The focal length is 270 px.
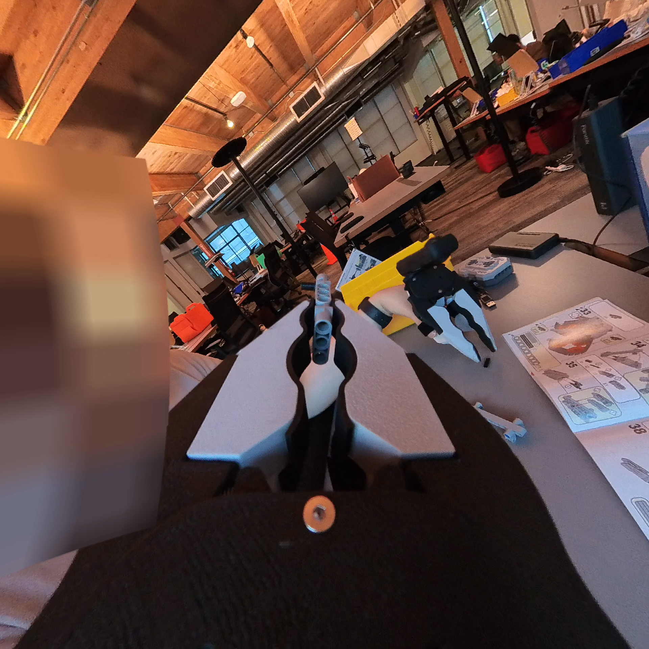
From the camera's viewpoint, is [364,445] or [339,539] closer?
[339,539]

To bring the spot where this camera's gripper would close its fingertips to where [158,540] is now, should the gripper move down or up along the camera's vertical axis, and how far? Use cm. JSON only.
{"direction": "down", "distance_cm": 5.0}

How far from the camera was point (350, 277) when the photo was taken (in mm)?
1764

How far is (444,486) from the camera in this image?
2.28 inches

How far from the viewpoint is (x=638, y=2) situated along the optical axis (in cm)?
166.2

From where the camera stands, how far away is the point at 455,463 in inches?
2.45

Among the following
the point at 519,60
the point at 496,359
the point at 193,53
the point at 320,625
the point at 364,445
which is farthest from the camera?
the point at 519,60

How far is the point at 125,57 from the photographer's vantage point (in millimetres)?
2272

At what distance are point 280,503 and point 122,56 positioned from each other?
358.6cm

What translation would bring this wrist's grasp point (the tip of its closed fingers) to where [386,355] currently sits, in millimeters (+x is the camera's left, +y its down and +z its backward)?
(-23, 24, 58)

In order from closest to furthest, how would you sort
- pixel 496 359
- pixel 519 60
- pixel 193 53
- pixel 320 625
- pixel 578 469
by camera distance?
1. pixel 320 625
2. pixel 578 469
3. pixel 496 359
4. pixel 193 53
5. pixel 519 60

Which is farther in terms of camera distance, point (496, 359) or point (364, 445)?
point (496, 359)

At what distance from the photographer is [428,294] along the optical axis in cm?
41.5

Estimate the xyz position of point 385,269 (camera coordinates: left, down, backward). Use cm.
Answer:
(-16.6, -15.1, -74.5)

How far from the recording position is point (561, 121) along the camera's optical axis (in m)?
2.791

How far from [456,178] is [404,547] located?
5.737 m

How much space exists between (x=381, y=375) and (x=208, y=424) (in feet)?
0.169

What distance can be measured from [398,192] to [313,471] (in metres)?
1.867

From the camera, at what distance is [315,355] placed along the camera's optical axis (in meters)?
0.120

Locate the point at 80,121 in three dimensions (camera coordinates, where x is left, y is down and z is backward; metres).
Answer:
(2.259, -1.879, -2.525)

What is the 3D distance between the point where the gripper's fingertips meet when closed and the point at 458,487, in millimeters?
111

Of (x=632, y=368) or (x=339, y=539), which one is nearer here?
(x=339, y=539)

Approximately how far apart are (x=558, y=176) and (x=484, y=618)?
11.293 feet

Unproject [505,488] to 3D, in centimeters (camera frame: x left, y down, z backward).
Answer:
(-3.8, 3.5, -5.8)

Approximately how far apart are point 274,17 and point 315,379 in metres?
5.828

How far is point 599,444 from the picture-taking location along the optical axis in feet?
0.813

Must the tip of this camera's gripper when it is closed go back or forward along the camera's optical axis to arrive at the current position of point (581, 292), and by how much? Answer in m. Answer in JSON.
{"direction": "forward", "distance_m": 0.247}
